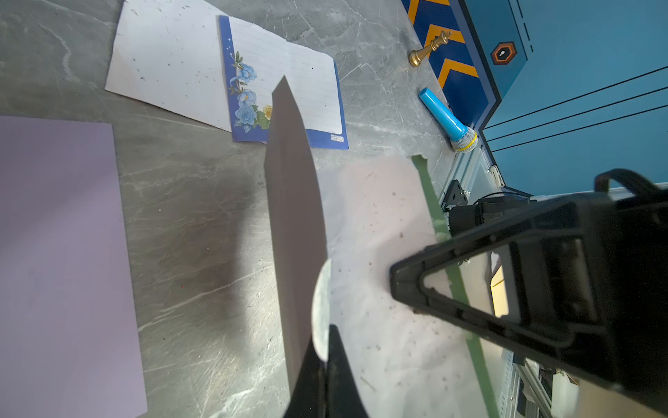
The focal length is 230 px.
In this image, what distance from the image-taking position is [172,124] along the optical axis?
219 mm

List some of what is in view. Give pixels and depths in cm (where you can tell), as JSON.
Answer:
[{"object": "round sticker", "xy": [320, 307]}, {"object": "flowered letter paper", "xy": [288, 73]}, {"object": "white sheet", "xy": [166, 61], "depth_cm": 22.2}]

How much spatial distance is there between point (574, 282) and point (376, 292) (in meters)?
0.08

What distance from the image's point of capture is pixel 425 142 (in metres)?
0.48

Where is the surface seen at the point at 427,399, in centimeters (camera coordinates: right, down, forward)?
(4.6, 8.4, 10.8)

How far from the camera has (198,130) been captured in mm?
232

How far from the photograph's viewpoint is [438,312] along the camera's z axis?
4.19 inches

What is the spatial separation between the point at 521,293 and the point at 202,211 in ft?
0.79

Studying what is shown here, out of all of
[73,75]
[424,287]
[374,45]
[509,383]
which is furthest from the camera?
[509,383]

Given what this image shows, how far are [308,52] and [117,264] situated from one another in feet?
1.02

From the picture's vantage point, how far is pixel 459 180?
1.813ft

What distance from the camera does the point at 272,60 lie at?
0.29 metres

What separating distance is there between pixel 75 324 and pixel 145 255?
0.06 meters

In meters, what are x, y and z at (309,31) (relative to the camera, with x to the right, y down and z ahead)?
(-0.025, -0.229, 0.330)

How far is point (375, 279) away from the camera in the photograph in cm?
11.9

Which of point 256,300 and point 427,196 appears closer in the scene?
point 427,196

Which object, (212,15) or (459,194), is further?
(459,194)

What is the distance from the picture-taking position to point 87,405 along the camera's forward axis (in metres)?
0.17
